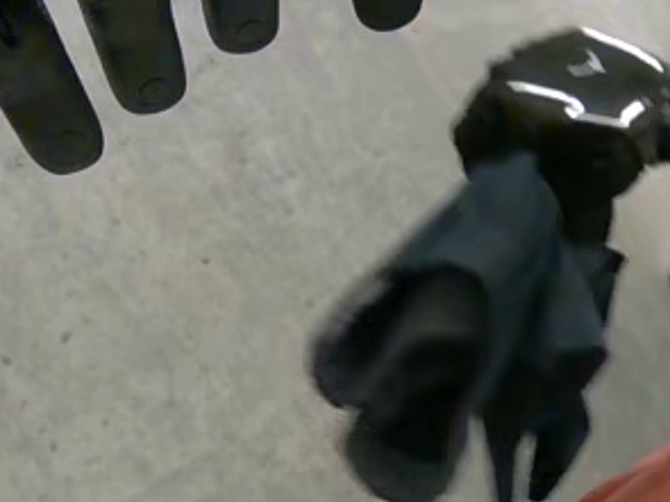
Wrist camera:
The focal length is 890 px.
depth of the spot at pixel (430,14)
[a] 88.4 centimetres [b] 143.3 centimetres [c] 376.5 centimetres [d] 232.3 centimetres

[b]

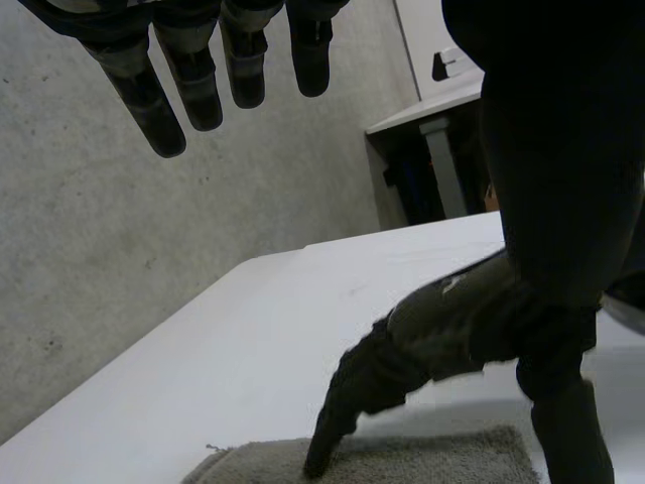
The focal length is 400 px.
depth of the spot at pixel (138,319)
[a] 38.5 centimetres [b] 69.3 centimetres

[b]

